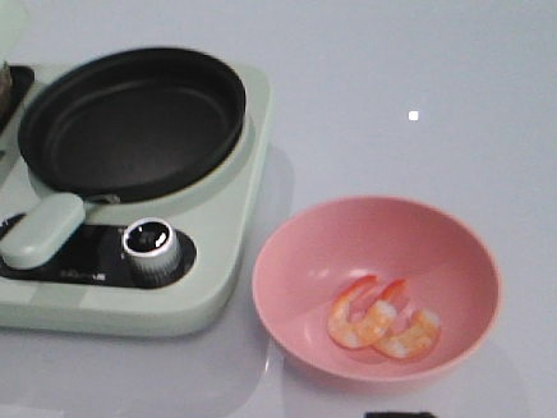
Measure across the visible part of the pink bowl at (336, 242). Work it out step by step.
Physical size: about 12.9 cm
Edge pixels: (253, 292), (500, 292)
Size in pixels = 500 - 253 = 247 px
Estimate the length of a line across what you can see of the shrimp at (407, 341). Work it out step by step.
Physical size: about 3.7 cm
Edge pixels: (389, 356), (437, 318)
Size in pixels = sqrt((437 - 389)^2 + (356 - 318)^2) = 61 px
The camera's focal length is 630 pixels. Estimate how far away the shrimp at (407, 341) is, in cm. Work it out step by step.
Depth = focal length * physical size / size in pixels = 630 * 3.7 / 61 = 38.2 cm
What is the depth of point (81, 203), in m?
0.38
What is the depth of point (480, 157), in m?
0.48
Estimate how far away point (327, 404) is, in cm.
37.2
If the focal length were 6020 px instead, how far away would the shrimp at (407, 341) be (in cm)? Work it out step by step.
Depth = focal length * physical size / size in pixels = 6020 * 3.7 / 61 = 365.1 cm
